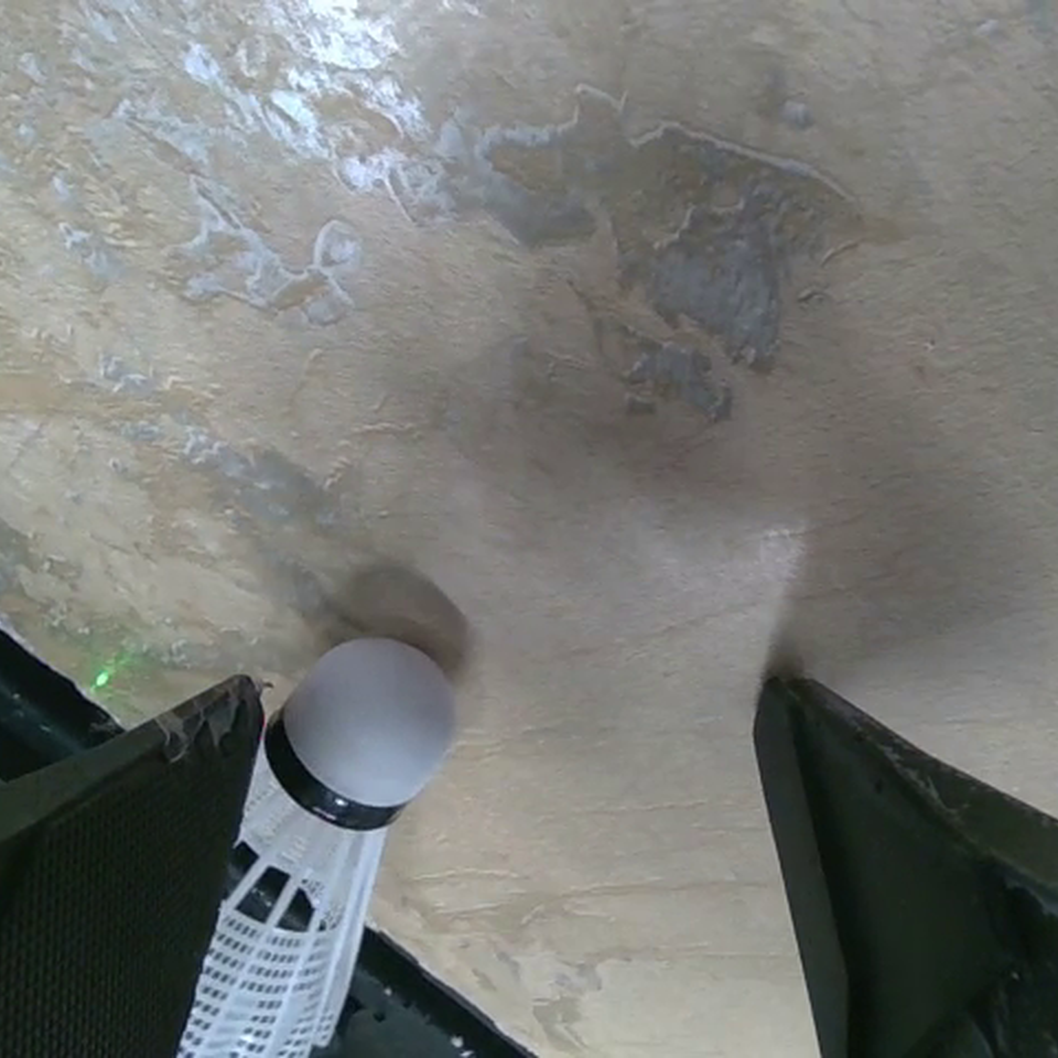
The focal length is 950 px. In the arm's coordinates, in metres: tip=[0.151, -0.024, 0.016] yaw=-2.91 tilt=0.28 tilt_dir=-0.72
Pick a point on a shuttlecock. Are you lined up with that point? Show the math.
Shuttlecock: at (362, 728)
Going straight down, the gripper lands at: (543, 657)
Gap right in the image ≈ -0.024 m
Gap up in the image ≈ -0.001 m
Image right, in the arm's axes = (cos(yaw), sin(yaw)) = (cos(-2.91), sin(-2.91)) = (-0.973, -0.230)
Image up, in the arm's axes = (-sin(yaw), cos(yaw)) = (0.230, -0.973)
Move = gap right · image right + gap up · image up = -0.024 · (-0.973, -0.230) + (-0.001) · (0.230, -0.973) = (0.023, 0.006) m
Goal = tip + move = (0.151, -0.024) + (0.023, 0.006) = (0.174, -0.018) m
Distance to move = √(0.023² + 0.006²) = 0.024 m
Lined up (within 0.02 m)? 0.024 ≥ 0.02, so no
